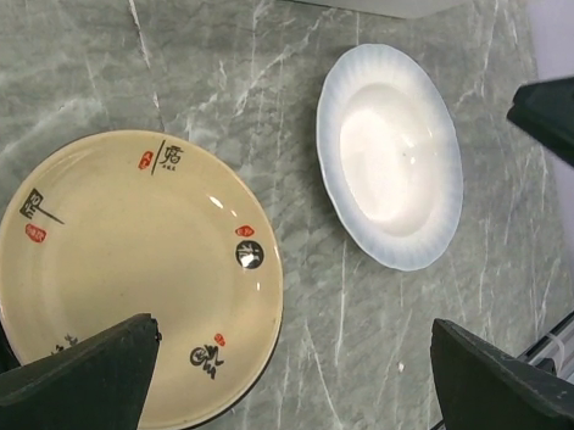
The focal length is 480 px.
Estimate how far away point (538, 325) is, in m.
0.626
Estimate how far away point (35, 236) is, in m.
0.216
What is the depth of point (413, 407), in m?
0.438
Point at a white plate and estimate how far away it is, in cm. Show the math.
Position in the image: (384, 127)
Edge pixels: (367, 45), (412, 270)
Size in pixels = sqrt((412 - 367)**2 + (270 - 45)**2) = 229 px
Physical size ~ 17.9 cm
Depth = focal length * physical size / size in pixels = 480 * 17.9 / 229 = 37.5 cm
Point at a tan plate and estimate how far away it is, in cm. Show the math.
Position in the image: (133, 222)
Edge pixels: (14, 198), (272, 350)
Size in pixels = sqrt((272 - 14)**2 + (350 - 198)**2) = 299 px
Physical size ~ 15.3 cm
Depth = focal length * physical size / size in pixels = 480 * 15.3 / 299 = 24.6 cm
